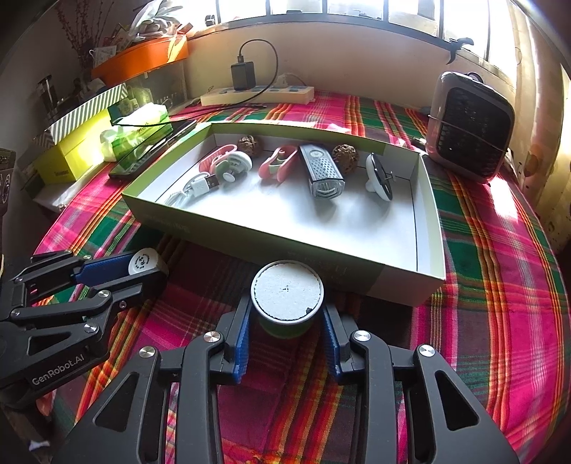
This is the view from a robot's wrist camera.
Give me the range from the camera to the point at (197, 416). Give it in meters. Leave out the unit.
0.041
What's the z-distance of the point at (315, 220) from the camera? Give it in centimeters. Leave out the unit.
16.8
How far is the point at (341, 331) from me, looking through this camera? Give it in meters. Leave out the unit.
0.080
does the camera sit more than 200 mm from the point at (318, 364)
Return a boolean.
False
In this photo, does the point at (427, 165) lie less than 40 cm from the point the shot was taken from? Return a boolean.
True
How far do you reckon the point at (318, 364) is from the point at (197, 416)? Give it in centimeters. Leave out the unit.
7.8
